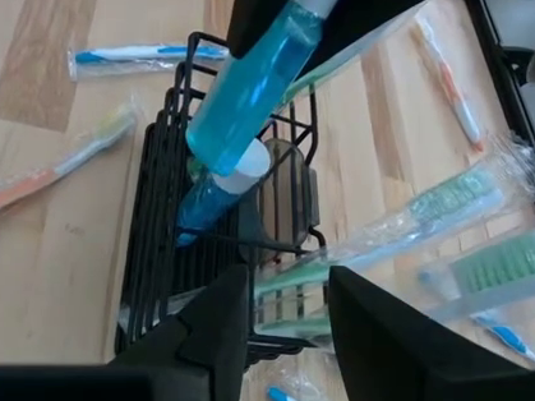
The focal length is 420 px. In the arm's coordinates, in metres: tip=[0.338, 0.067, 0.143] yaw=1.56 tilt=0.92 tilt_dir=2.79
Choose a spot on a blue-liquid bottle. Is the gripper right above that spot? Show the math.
Blue-liquid bottle: at (216, 192)
Where the gripper would land: (158, 362)
Error right in the picture: about 0.003 m
Error up in the picture: about 0.068 m
Picture right, in the arm's axes = (cos(yaw), sin(yaw)) = (cos(1.56), sin(1.56)) = (0.011, 1.000)
Picture up, in the arm's axes = (-sin(yaw), cos(yaw)) = (-1.000, 0.011)
Move = error right * picture right + error up * picture up = 0.003 * (0.011, 1.000) + 0.068 * (-1.000, 0.011) = (-0.068, 0.004) m
Target = tip + move = (0.338, 0.067) + (-0.068, 0.004) = (0.270, 0.071) m
Distance to move = sqrt((-0.068)^2 + 0.004^2) = 0.068 m
Lined up (within 0.02 m)? 0.068 >= 0.02, so no
